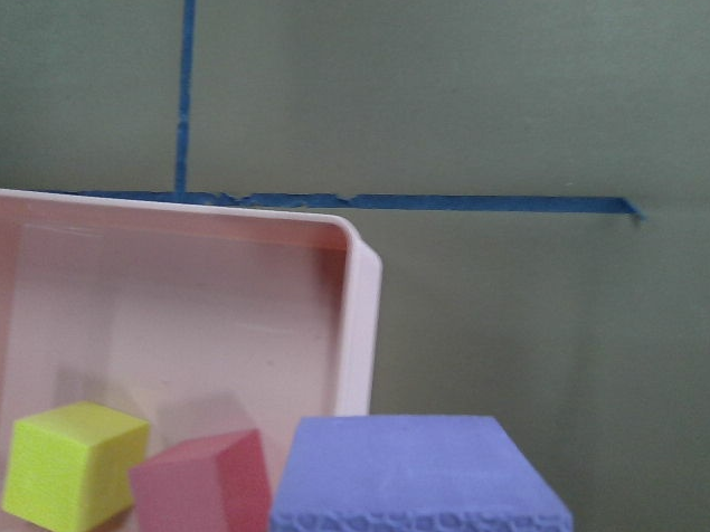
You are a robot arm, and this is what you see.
(1) Taking depth into account, what's the distance between point (126,246) and point (501,513)?
Solution: The actual distance between point (126,246) and point (501,513) is close to 356mm.
(2) Taking depth into account, what's the distance between point (18,207) and point (477,96)?
Solution: The actual distance between point (18,207) and point (477,96) is close to 298mm.
(3) Taking depth into account, what's the distance between point (218,516) and point (24,510)?
Solution: The actual distance between point (218,516) and point (24,510) is close to 134mm.
